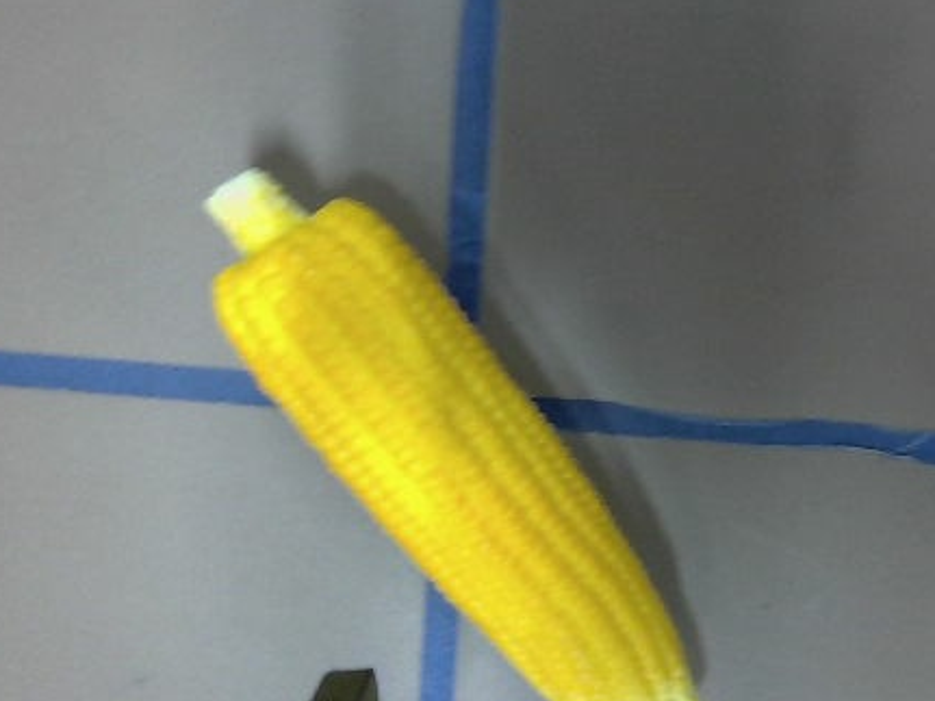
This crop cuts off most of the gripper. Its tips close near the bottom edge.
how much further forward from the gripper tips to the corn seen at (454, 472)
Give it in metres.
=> Approx. 0.095 metres.
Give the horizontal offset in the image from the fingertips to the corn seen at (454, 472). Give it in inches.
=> It comes to 1.9 inches to the left.
